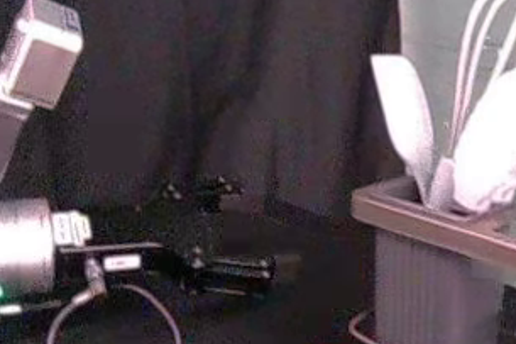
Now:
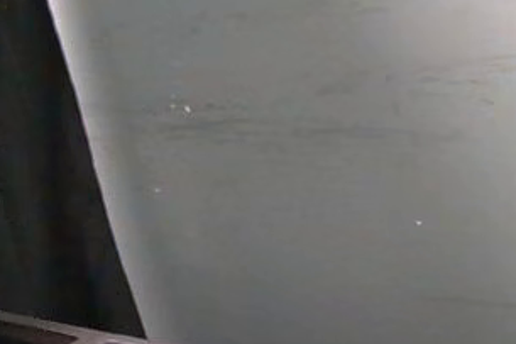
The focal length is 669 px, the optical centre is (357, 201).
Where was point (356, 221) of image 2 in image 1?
out of view
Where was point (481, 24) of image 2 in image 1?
out of view
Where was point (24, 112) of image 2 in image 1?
[348, 31]
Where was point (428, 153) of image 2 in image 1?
out of view
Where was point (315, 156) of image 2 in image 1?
out of view
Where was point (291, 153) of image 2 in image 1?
out of view
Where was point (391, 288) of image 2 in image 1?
out of view
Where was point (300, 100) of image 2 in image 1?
out of view
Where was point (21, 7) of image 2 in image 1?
out of view
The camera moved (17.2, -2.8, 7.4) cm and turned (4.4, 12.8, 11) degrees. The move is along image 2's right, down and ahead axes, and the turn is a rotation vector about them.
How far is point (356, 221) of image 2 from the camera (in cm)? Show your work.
Match in image 1: out of view, so can't triangulate
Depth by eye ≈ 79.3 cm
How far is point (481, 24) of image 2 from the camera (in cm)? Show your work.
Match in image 1: out of view, so can't triangulate
Depth by eye ≈ 65.5 cm
